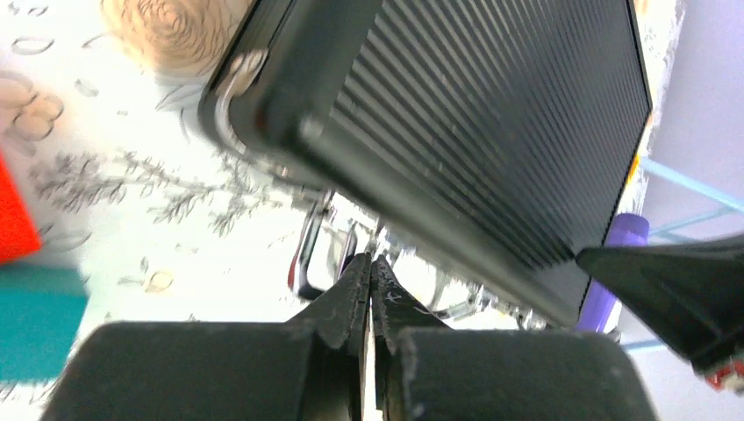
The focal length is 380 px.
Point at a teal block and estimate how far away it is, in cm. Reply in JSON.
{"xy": [42, 291], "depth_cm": 9.8}
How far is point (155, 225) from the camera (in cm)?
13.5
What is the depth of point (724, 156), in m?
0.577
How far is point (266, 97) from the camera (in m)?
0.096
